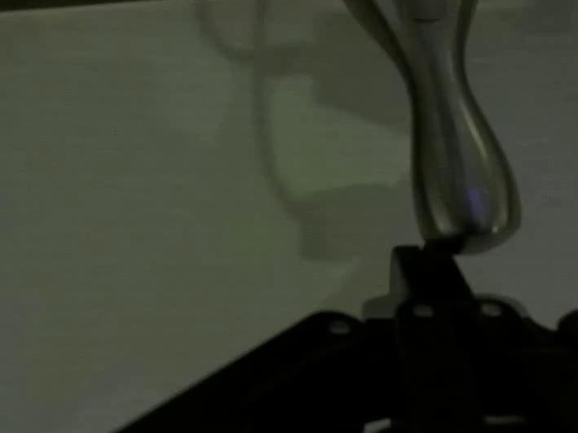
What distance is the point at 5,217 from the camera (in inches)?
12.34

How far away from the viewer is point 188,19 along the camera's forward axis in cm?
31.1

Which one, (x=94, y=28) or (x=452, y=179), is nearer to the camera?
(x=452, y=179)

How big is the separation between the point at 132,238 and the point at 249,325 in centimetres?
7.5

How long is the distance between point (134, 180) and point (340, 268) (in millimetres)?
115

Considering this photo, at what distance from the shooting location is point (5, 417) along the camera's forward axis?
0.307 meters

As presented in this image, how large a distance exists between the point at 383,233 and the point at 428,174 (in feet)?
0.484

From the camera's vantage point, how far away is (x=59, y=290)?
31.0 centimetres

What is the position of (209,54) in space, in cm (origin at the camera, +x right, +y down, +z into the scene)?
(-4.1, -8.3, 31.0)

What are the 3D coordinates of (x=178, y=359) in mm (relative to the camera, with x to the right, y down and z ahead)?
(-56, 73, 306)

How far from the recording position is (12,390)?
0.308 metres

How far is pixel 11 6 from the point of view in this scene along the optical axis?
0.316 metres

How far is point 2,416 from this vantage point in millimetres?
307

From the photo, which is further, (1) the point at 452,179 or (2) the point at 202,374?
(2) the point at 202,374

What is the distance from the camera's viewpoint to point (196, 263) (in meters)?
0.308

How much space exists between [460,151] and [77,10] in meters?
0.240

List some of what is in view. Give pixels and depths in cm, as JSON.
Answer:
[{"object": "lever", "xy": [455, 154], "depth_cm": 15.6}]
